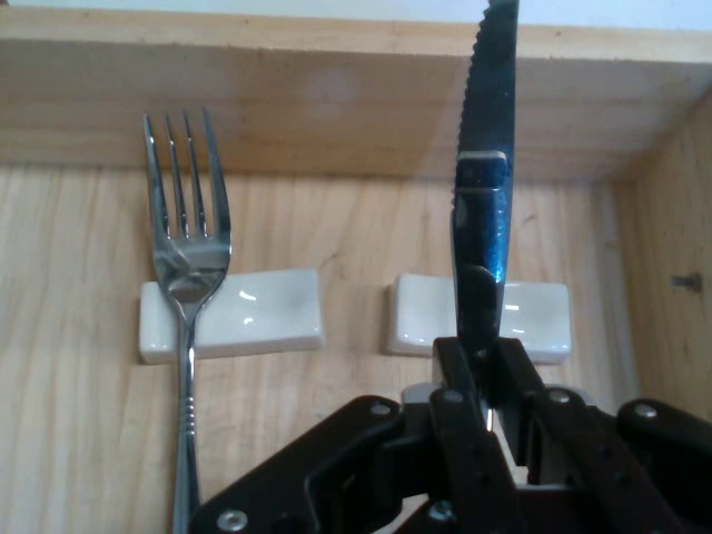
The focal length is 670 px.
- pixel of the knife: [490, 166]
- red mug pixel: not in frame
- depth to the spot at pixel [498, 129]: 0.161 meters
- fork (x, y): [184, 267]
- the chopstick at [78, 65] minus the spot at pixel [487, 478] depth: not in frame
